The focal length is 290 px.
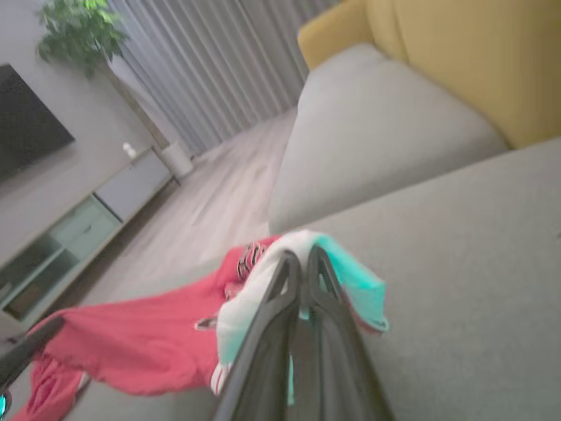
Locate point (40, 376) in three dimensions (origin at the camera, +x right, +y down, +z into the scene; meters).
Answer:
(-0.427, 0.293, 0.500)

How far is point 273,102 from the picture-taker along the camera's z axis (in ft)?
12.361

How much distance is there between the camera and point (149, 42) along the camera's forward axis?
3654 millimetres

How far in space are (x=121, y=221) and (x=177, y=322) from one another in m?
2.450

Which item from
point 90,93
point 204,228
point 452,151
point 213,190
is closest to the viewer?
point 452,151

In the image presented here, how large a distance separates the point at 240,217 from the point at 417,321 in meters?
1.521

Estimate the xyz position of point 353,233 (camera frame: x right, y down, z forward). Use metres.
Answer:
(0.112, 0.034, 0.434)

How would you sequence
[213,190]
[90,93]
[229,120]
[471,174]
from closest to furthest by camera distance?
[471,174] < [213,190] < [90,93] < [229,120]

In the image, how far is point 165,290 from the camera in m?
0.602

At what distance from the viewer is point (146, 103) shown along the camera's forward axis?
382.1 cm

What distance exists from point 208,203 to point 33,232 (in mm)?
1278

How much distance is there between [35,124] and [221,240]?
203.2 centimetres

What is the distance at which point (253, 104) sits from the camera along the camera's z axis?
3.826 meters

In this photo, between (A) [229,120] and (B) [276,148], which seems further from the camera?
(A) [229,120]

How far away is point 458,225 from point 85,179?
3.098 metres

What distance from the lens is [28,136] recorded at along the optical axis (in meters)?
2.355

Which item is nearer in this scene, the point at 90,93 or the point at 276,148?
the point at 276,148

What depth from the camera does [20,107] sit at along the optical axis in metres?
2.396

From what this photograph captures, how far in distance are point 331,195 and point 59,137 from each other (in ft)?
9.310

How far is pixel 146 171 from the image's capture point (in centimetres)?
294.6

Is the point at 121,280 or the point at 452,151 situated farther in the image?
the point at 121,280

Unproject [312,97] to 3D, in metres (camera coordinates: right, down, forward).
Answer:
(0.172, -0.601, 1.578)

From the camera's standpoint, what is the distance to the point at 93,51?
3066 mm
